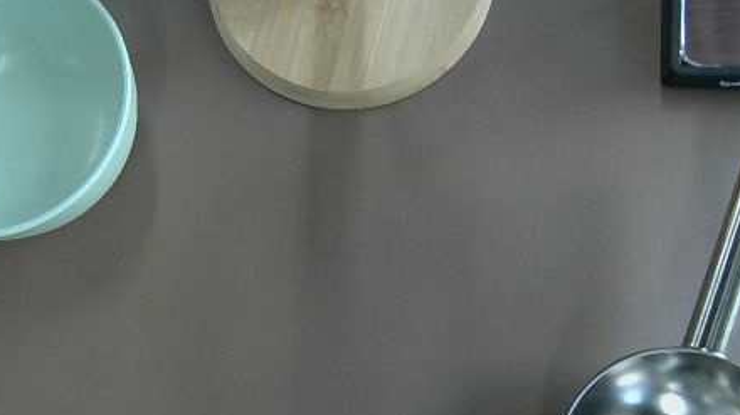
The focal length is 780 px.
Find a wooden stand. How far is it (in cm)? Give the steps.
Pixel: (345, 12)
Opposite edges: (214, 12), (486, 12)
Apparent span = 486 - 214 = 272 px
Physical span ≈ 14.0 cm
Distance = focal length × physical span / apparent span = 780 × 14.0 / 272 = 40.1 cm
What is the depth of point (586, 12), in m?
0.398
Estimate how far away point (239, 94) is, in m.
0.406
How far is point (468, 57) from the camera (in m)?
0.400
